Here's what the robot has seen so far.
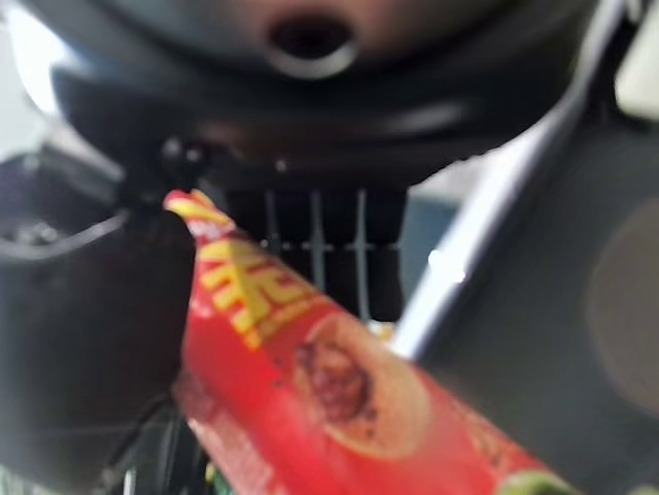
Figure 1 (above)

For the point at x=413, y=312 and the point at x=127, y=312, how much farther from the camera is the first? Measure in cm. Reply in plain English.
Estimated 21 centimetres.
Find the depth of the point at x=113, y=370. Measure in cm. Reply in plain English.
6 centimetres or so.
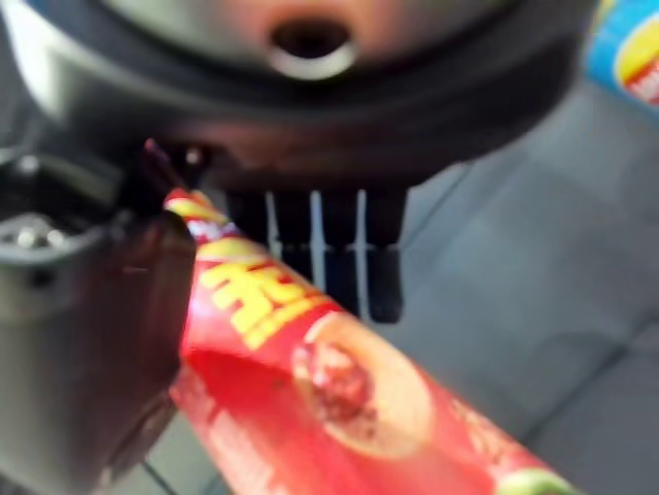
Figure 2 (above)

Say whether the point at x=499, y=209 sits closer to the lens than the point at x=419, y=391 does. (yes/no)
no
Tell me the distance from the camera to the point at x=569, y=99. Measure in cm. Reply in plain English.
I'd say 27 centimetres.
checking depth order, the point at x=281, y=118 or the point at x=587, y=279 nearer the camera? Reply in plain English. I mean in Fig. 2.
Looks like the point at x=281, y=118.
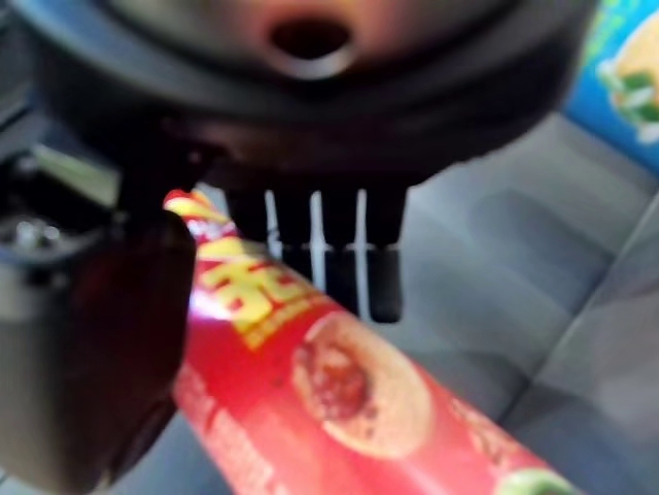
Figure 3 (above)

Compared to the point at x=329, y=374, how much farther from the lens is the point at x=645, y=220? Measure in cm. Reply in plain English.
15 centimetres more distance.
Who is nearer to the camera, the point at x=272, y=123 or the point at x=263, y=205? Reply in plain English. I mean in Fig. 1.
The point at x=272, y=123, by the look of it.
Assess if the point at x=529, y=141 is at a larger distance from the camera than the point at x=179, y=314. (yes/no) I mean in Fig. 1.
yes
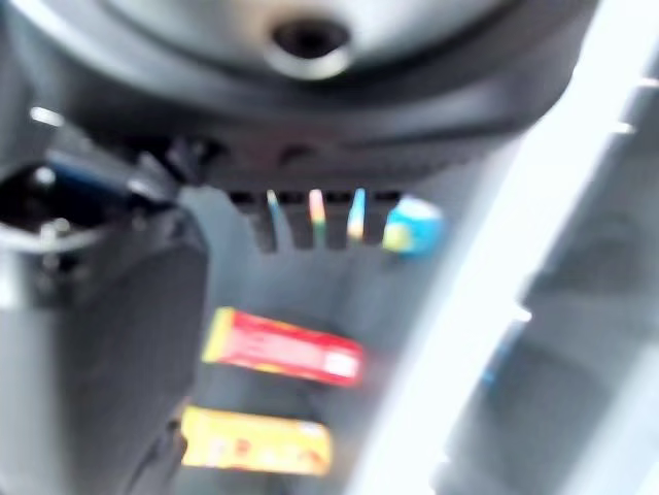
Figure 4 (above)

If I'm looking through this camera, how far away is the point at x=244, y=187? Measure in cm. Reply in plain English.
Maybe 8 centimetres.
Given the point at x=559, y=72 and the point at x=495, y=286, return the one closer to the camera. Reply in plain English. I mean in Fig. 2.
That's the point at x=559, y=72.
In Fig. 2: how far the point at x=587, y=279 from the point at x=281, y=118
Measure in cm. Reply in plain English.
Around 32 centimetres, point to point.
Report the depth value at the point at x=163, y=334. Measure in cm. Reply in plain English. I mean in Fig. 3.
Estimated at 7 centimetres.
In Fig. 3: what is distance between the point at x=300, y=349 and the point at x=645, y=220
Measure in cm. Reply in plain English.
About 29 centimetres, straight-line.
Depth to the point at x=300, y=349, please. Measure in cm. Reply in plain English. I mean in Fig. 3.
That's 8 centimetres.
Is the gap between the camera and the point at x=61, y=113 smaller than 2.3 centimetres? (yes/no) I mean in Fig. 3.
no
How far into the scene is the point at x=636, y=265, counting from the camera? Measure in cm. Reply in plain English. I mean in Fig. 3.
I'd estimate 20 centimetres.
